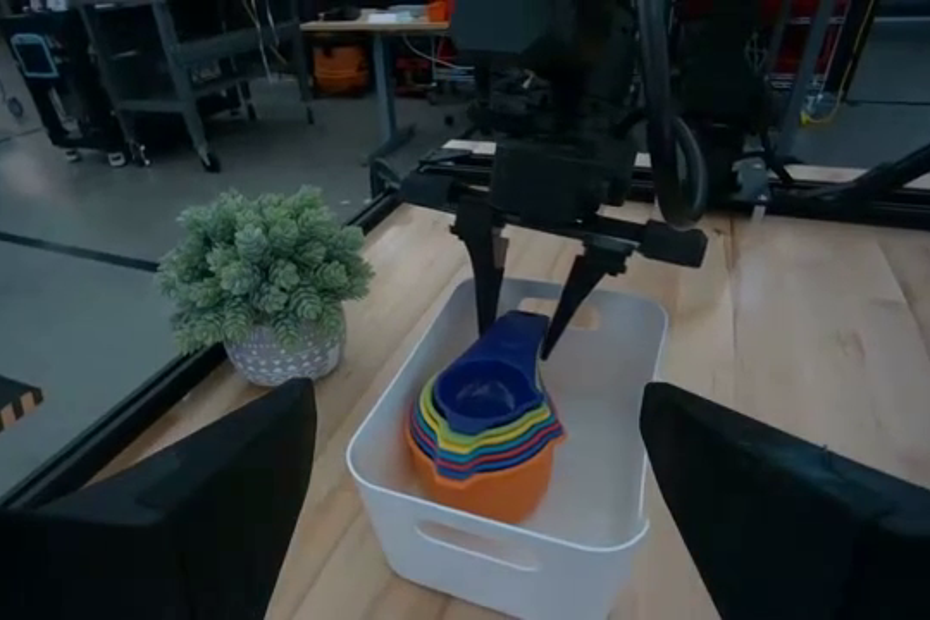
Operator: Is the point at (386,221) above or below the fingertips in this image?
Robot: Above
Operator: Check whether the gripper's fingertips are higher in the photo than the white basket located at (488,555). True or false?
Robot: True
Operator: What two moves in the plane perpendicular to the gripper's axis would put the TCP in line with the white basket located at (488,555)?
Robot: 0.010 metres to the right and 0.129 metres down
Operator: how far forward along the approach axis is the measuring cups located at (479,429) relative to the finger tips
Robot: 0.142 metres
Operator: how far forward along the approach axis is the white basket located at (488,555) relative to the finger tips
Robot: 0.099 metres
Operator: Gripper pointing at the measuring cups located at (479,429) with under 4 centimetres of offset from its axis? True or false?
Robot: False
